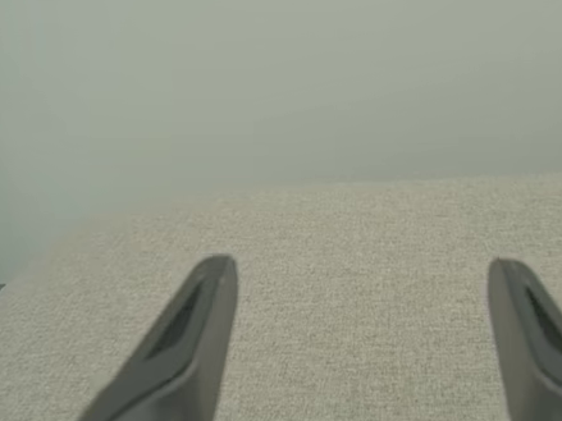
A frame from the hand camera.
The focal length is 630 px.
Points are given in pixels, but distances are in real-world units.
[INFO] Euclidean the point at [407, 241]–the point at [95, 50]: 0.556 m
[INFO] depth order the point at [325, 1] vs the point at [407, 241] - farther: the point at [325, 1]
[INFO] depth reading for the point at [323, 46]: 0.738 m
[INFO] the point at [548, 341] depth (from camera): 0.088 m
